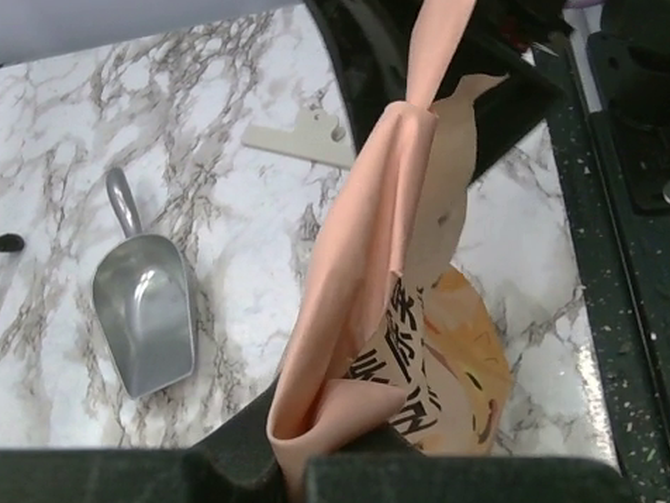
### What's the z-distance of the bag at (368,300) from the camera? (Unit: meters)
approximately 0.102 meters

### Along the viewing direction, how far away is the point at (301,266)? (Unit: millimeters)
approximately 455 millimeters

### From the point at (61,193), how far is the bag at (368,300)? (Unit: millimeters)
approximately 563 millimeters

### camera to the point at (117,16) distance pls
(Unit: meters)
approximately 0.736 meters

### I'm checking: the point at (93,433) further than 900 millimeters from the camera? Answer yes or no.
no

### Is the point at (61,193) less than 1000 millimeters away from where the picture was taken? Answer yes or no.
yes

